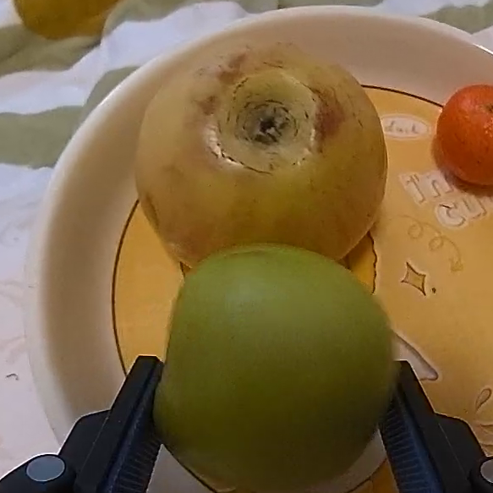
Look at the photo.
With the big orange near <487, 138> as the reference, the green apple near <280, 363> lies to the left in the picture.
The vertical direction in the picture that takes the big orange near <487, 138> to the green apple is down.
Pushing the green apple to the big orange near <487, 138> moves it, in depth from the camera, farther
